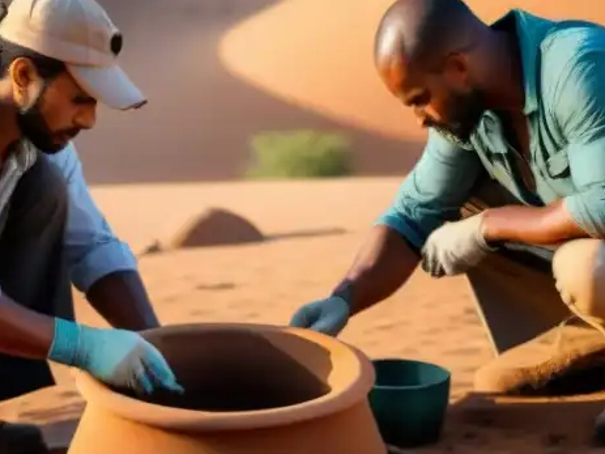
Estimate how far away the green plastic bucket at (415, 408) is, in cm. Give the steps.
Edge pixels: (409, 358), (409, 447)
Real size ≈ 27.6 cm
Size in the image = 447 - 358 = 89 px
Focal length ≈ 1300 px
Distance from the camera = focal length × real size / size in the image = 1300 × 27.6 / 89 = 403.1 cm
